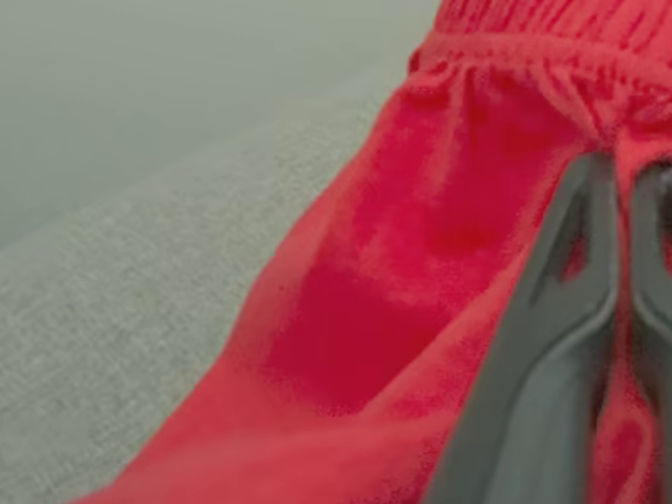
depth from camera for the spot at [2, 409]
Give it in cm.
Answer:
Roughly 27.6 centimetres
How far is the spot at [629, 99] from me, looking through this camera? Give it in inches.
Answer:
Roughly 4.3 inches
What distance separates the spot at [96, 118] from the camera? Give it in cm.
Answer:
Roughly 64.0 centimetres
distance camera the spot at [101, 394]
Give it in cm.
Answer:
Roughly 26.9 centimetres
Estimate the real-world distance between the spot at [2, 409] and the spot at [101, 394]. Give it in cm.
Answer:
Roughly 2.8 centimetres
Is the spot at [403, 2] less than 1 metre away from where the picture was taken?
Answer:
Yes
